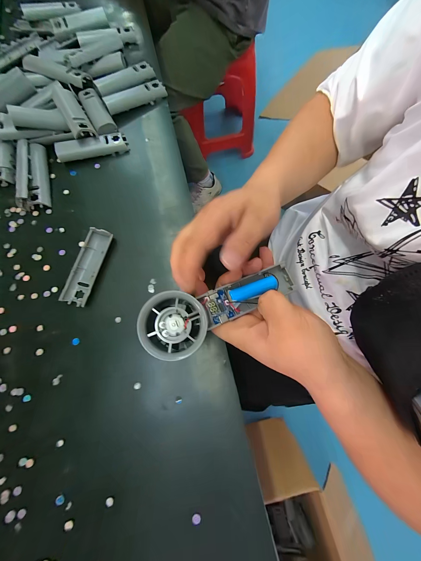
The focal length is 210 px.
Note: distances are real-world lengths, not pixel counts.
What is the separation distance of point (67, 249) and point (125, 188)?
0.13 metres

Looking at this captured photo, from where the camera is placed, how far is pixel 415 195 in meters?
0.18

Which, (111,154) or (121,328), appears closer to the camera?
(121,328)

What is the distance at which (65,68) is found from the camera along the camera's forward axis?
1.181ft

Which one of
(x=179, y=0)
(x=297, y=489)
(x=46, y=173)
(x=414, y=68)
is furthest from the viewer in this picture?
(x=179, y=0)

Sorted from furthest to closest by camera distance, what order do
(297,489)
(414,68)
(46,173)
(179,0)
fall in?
(179,0), (297,489), (46,173), (414,68)

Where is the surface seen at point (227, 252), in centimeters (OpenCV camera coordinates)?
(1.5, -2.4, 18.2)

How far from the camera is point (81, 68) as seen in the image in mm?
367

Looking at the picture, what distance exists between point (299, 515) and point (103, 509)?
83.6 centimetres

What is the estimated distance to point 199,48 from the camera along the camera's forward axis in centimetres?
68.0

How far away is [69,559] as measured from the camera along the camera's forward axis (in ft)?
0.69

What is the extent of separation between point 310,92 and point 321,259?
102.3 centimetres

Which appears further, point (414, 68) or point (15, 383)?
point (15, 383)

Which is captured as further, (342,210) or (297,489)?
(297,489)

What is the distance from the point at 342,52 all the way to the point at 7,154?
1232mm

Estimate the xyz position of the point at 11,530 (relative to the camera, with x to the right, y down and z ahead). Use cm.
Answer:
(-20.7, 26.0, 21.8)

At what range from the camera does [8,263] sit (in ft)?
0.97

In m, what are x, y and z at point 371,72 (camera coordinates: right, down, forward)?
(0.164, -0.212, 0.213)

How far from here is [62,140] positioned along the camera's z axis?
12.88 inches

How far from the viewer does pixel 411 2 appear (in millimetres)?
175

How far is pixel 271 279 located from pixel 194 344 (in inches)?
3.87

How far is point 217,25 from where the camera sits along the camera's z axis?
0.67 meters

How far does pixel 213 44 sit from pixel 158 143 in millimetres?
650
